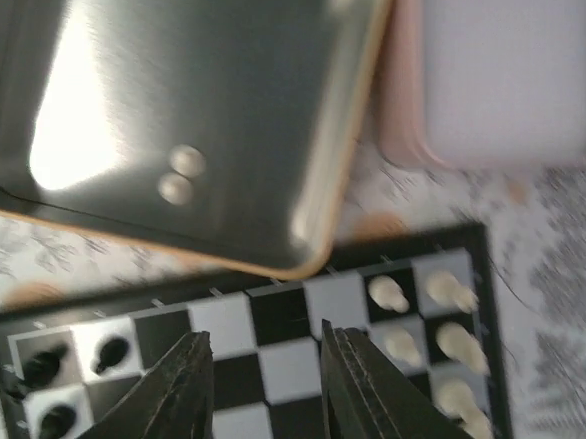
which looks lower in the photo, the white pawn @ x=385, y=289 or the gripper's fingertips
The gripper's fingertips.
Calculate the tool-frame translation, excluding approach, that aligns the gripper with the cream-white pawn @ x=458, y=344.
10.3 centimetres right, 10.5 centimetres down.
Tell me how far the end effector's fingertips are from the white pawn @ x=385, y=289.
15.7 centimetres.
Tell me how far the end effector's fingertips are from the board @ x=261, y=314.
14.4 centimetres.
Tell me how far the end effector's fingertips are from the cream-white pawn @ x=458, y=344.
18.7 centimetres.
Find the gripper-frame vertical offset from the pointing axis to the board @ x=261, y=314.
8.5 centimetres down.
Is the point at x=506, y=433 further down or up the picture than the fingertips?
Down.
